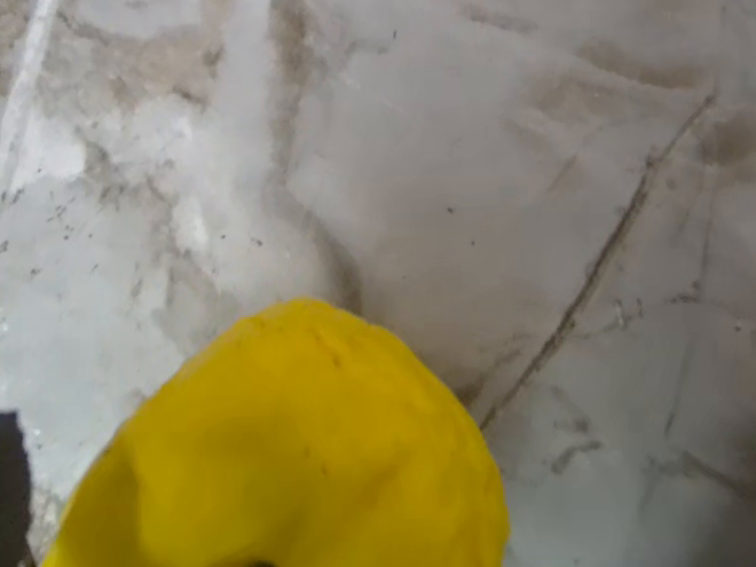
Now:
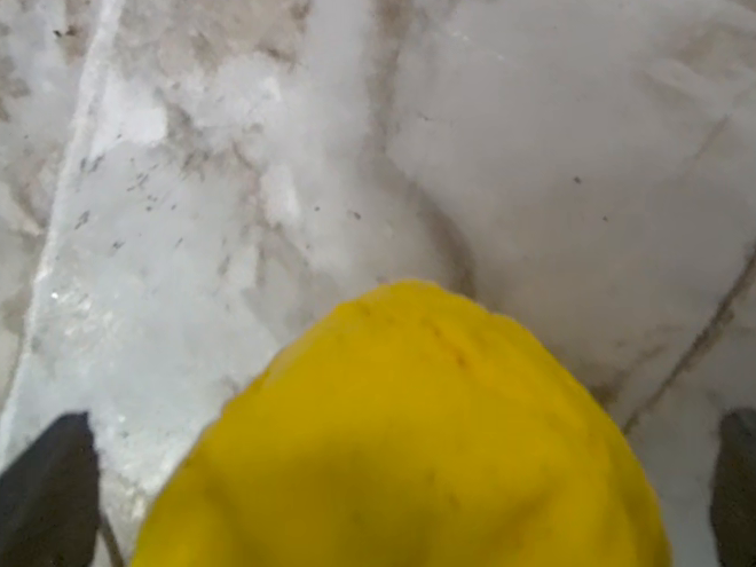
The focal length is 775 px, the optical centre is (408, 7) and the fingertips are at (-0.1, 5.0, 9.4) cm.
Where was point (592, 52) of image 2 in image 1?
[466, 99]
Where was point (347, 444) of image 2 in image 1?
[241, 429]
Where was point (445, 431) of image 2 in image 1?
[320, 416]
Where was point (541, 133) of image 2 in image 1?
[420, 169]
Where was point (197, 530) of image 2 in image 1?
[114, 506]
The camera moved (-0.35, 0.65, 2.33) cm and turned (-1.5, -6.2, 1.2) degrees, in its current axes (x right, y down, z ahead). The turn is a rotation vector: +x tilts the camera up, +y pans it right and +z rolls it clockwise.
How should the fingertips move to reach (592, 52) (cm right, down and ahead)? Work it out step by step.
Match in image 1: (466, 99)
Lens distortion: small
Without the rotation = (466, 99) rotated by (1.5, 6.2, -1.2) degrees = (553, 77)
Disparity in x = 553 - 592 = -39 px
Pixels from centre = 553 - 408 = 145 px
Depth = (focal length * move right - pixels from centre * move ahead) / disparity = (775 * (-0.35) - 145 * 2.33) / (-39) = (-271.25 - 337.85) / (-39) = -609.1 / (-39) = 15.6 cm
Right of the camera = (x - centre x) * depth / focal length = (592 - 408) * 15.6 / 775 = 3.7 cm
Down from the camera = (y - centre y) * depth / focal length = (52 - 7) * 15.6 / 775 = 0.9 cm
From the fingertips = (right, down, depth) - fingertips = (3.7, 0.9, 15.6) - (-0.1, 5.0, 9.4) = (3.8, -4.1, 6.2) cm
Between the fingers? no
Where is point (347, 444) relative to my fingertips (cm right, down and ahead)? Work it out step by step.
Match in image 1: (241, 429)
Lens distortion: small, but non-square pixels can throw off triangulation
Depth by eye: about 8.8 cm
Right of the camera: about -0.7 cm
Down from the camera: about 4.6 cm
From the fingertips = (right, down, depth) - fingertips = (-0.7, 4.6, 8.8) - (-0.1, 5.0, 9.4) = (-0.6, -0.4, -0.6) cm
Between the fingers? yes
